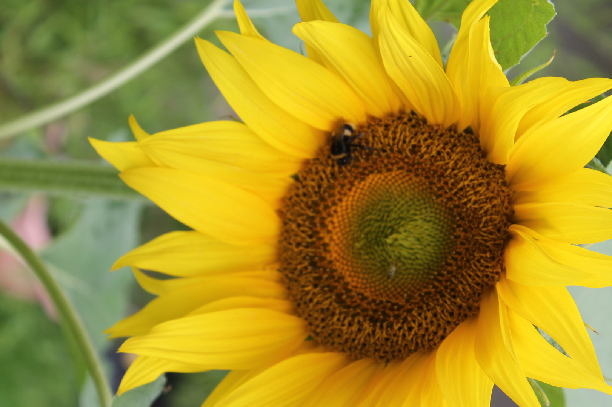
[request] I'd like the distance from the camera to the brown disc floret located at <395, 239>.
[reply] 0.259 m
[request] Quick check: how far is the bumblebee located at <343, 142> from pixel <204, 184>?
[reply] 0.055 m
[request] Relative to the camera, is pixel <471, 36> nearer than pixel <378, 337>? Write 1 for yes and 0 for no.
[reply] 1
